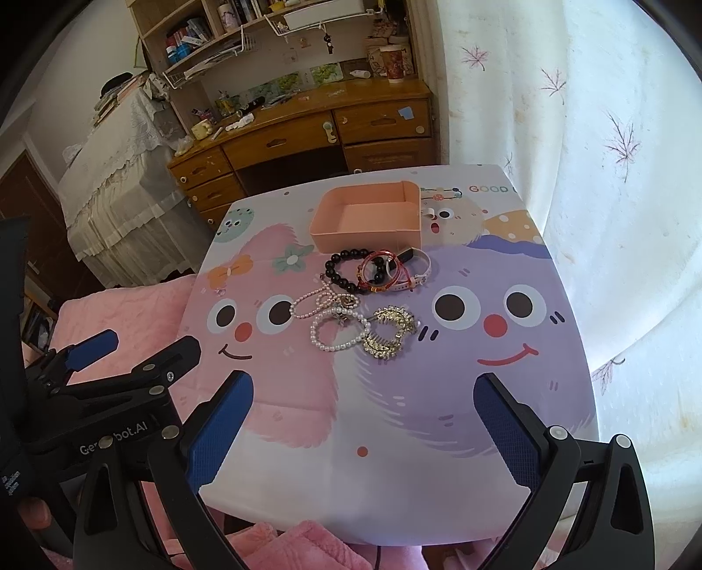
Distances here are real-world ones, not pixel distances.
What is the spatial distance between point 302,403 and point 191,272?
1.54 meters

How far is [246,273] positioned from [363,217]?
0.24 metres

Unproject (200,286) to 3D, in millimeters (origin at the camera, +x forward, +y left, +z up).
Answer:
(483, 336, 31)

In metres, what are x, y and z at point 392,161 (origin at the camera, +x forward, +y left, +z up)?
(0.955, -0.117, 0.551)

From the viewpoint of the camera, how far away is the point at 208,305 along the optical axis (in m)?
0.45

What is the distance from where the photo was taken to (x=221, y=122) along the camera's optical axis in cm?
105.0

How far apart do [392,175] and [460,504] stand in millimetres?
596

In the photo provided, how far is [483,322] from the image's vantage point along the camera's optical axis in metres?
0.33

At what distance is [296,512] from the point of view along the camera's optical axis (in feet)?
0.81

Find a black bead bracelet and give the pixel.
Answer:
[347,268]

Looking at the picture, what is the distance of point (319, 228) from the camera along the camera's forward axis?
44.8cm

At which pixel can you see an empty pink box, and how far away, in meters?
(369, 219), 0.472 meters

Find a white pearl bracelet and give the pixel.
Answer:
[340, 333]

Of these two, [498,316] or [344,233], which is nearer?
[498,316]

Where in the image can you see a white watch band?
(421, 268)

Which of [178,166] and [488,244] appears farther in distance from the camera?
[178,166]

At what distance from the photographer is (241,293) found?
44.7cm

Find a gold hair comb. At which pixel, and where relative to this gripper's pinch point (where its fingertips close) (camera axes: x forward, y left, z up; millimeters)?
[382,347], offset (210, -24, -22)

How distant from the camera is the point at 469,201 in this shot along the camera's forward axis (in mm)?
457

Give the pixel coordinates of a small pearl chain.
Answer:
(314,303)

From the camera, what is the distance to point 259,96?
110.5 cm

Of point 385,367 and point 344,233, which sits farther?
point 344,233

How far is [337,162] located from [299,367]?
1.02 m
